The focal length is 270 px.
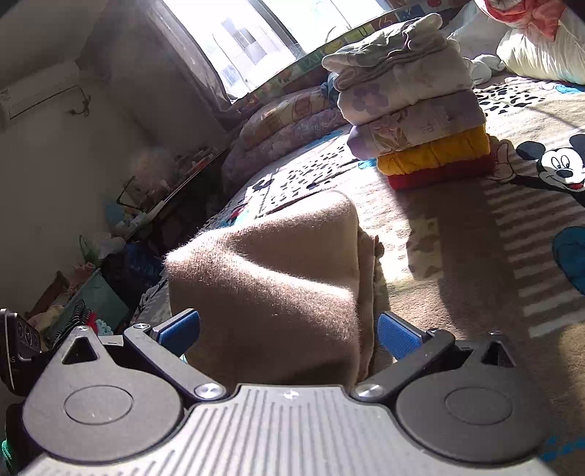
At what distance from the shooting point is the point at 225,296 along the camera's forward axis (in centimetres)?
17.9

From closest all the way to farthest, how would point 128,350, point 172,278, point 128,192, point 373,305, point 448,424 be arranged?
point 448,424 → point 128,350 → point 172,278 → point 373,305 → point 128,192

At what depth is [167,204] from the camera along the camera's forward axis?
1.475 meters

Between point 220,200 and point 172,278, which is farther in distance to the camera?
point 220,200

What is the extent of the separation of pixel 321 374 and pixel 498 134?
51.6 centimetres

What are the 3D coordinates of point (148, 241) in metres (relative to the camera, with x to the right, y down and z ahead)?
(-0.843, -0.032, 1.478)

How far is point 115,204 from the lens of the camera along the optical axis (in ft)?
5.448

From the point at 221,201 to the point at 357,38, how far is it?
136.3cm

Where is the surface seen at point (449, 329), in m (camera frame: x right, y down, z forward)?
(0.151, 0.078, 0.216)

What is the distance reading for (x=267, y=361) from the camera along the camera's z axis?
0.610 feet

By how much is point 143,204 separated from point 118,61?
53.21 inches

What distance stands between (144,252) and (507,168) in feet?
5.397

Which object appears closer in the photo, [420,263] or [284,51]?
[420,263]

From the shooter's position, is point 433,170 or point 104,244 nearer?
point 433,170

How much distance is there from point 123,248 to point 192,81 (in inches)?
45.92

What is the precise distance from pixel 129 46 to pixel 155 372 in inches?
98.74

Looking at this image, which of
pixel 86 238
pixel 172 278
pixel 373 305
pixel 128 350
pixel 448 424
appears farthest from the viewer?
pixel 86 238

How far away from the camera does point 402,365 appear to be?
6.7cm

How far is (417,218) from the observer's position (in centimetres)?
36.4

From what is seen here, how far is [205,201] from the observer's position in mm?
1778

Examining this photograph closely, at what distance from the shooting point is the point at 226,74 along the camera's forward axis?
1567mm

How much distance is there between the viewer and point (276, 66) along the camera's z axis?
1.503 m

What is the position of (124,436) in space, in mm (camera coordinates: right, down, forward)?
(-32, 36, 36)
